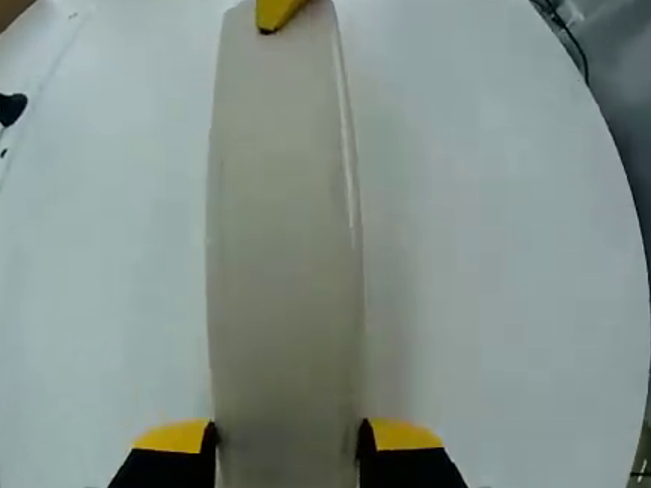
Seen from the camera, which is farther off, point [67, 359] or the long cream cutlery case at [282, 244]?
The more distant is point [67, 359].
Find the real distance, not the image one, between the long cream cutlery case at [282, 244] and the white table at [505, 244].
Roughly 5.4 inches in a straight line.
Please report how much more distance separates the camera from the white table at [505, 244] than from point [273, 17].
Roughly 2.0 inches.
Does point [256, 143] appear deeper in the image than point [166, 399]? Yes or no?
No.
